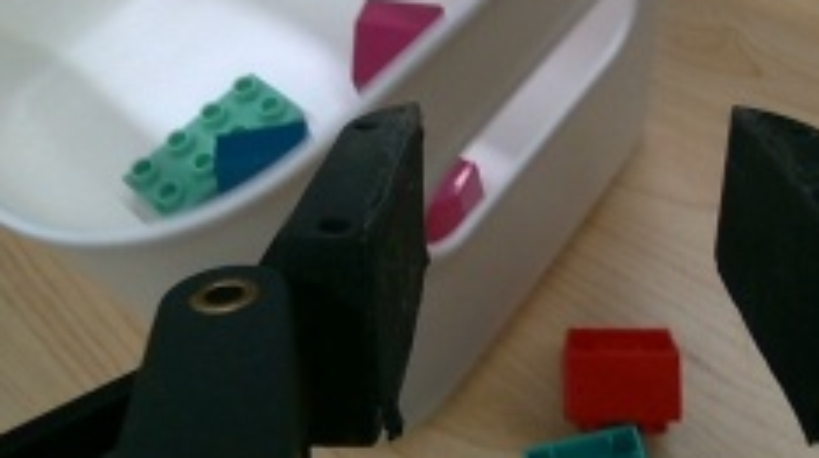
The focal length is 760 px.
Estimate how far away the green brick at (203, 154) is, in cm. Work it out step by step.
Actual span ≈ 6.1 cm
Endpoints: (149, 199), (282, 91)
Span in the image = √((282 − 149)² + (199 − 91)²) = 171 px
Depth = focal length × actual span ÷ span in the image = 760 × 6.1 ÷ 171 = 27.1 cm
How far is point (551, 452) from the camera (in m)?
0.206
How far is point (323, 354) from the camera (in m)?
0.077
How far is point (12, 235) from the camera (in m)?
0.290
